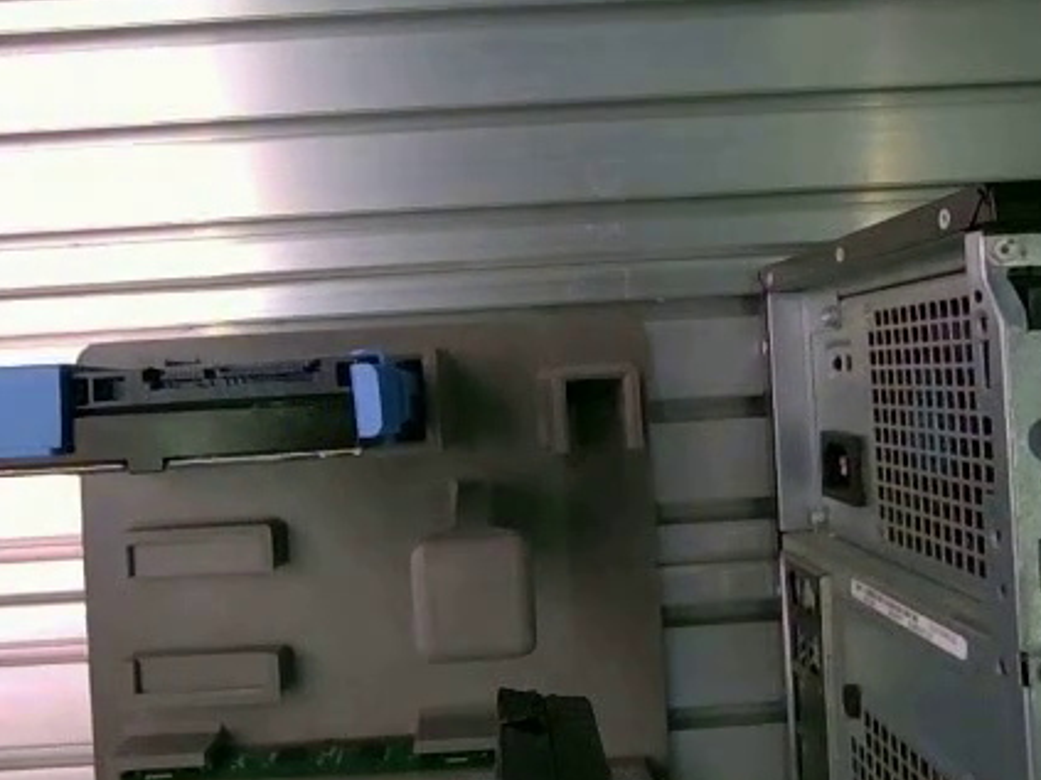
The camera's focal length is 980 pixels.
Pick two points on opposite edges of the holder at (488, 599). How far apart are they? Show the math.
Physical size ≈ 22.1 cm
Edge pixels: (87, 613), (667, 573)
Size in pixels = √((667 − 87)² + (613 − 573)²) = 581 px
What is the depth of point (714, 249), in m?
0.383
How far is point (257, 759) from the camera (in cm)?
35.8
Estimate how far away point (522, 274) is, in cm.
38.2
